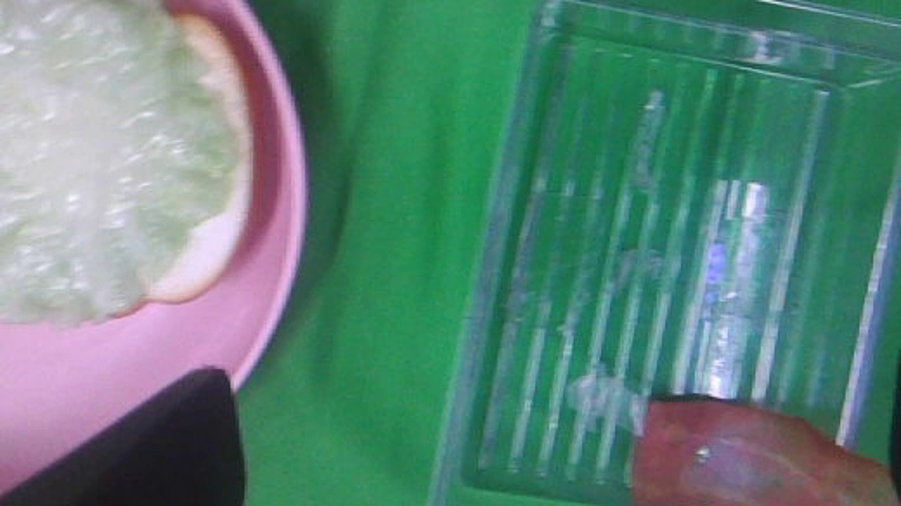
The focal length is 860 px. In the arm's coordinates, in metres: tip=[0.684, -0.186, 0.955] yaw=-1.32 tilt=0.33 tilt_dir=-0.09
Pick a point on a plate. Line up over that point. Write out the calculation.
Plate: pixel (71, 382)
Going straight down, the gripper lands at: (480, 246)
Offset right in the image ≈ -0.140 m
Offset up in the image ≈ -0.047 m
Image right, in the arm's axes = (cos(yaw), sin(yaw)) = (cos(-1.32), sin(-1.32)) = (0.248, -0.969)
Image up, in the arm's axes = (-sin(yaw), cos(yaw)) = (0.969, 0.248)
Move = offset right * image right + offset up * image up = -0.140 * (0.248, -0.969) + (-0.047) * (0.969, 0.248) = (-0.080, 0.124) m
Target = tip + move = (0.684, -0.186) + (-0.080, 0.124) = (0.604, -0.062) m
Distance to move = sqrt((-0.080)^2 + 0.124^2) = 0.148 m
Already lined up (within 0.02 m)? 0.148 >= 0.02, so no
